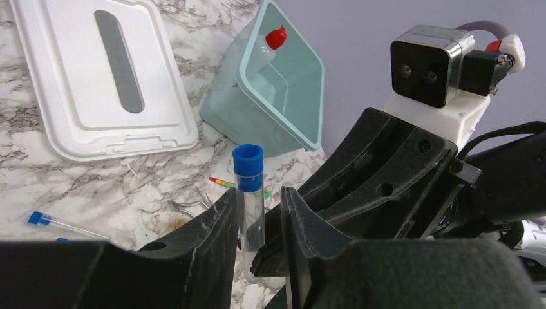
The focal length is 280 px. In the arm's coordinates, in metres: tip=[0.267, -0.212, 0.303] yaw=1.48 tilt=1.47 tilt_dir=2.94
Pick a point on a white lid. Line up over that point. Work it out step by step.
White lid: at (80, 35)
Where the gripper would land: (84, 265)
Gap right in the image ≈ -0.104 m
Gap up in the image ≈ 0.289 m
Image right, in the arm's axes = (cos(yaw), sin(yaw)) = (cos(1.48), sin(1.48)) = (0.091, 0.996)
Image up, in the arm's axes = (-sin(yaw), cos(yaw)) = (-0.996, 0.091)
Move = gap right × image right + gap up × image up = -0.104 × (0.091, 0.996) + 0.289 × (-0.996, 0.091) = (-0.297, -0.077) m
Target = tip + move = (0.267, -0.212) + (-0.297, -0.077) = (-0.030, -0.289) m
Distance to move = √((-0.297)² + (-0.077)²) = 0.307 m
Lined up before the move (within 0.02 m)? 0.307 ≥ 0.02, so no
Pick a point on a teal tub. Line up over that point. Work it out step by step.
Teal tub: at (262, 107)
Where the gripper would land: (84, 265)
Gap right in the image ≈ 0.137 m
Gap up in the image ≈ 0.234 m
Image right, in the arm's axes = (cos(yaw), sin(yaw)) = (cos(1.48), sin(1.48)) = (0.091, 0.996)
Image up, in the arm's axes = (-sin(yaw), cos(yaw)) = (-0.996, 0.091)
Move = gap right × image right + gap up × image up = 0.137 × (0.091, 0.996) + 0.234 × (-0.996, 0.091) = (-0.221, 0.158) m
Target = tip + move = (0.267, -0.212) + (-0.221, 0.158) = (0.046, -0.054) m
Distance to move = √((-0.221)² + 0.158²) = 0.272 m
Lined up before the move (within 0.02 m)? 0.272 ≥ 0.02, so no
